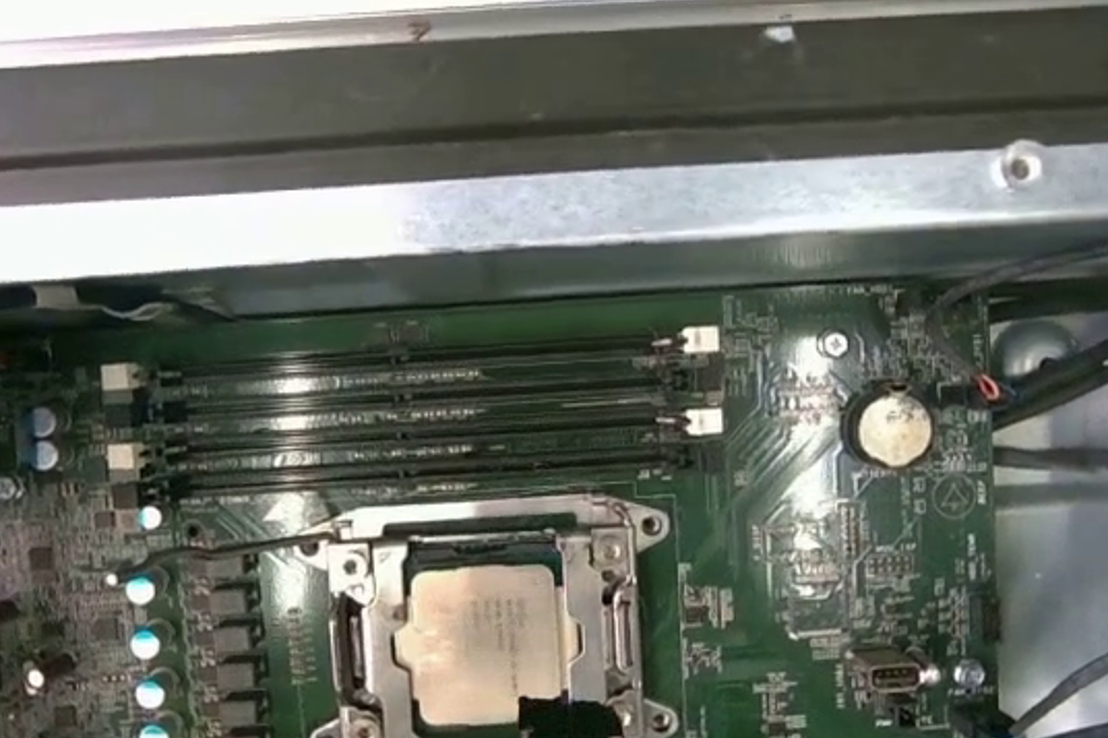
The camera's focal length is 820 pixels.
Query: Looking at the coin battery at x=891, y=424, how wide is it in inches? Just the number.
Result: 1.0
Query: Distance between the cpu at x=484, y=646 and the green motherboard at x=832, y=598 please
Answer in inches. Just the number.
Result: 3.9
